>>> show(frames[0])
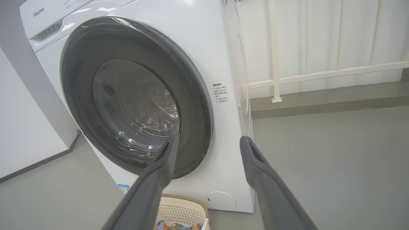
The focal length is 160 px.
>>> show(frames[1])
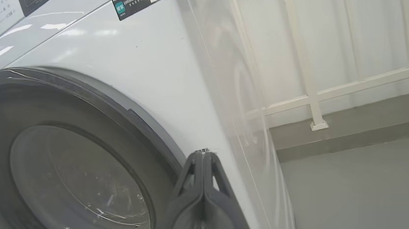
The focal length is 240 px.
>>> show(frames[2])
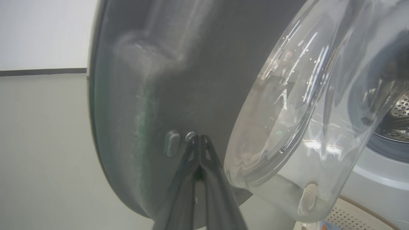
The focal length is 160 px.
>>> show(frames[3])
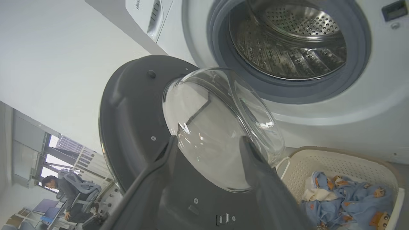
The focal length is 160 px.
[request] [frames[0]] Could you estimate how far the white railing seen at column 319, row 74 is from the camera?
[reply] 95.8 centimetres.
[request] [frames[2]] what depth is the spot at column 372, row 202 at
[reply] 41.8 centimetres.
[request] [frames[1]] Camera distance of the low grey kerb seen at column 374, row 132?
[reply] 91.2 centimetres.
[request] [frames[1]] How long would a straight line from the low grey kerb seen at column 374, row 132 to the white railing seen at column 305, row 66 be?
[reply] 35.4 centimetres.
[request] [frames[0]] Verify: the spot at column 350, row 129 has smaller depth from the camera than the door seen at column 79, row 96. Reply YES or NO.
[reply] NO.
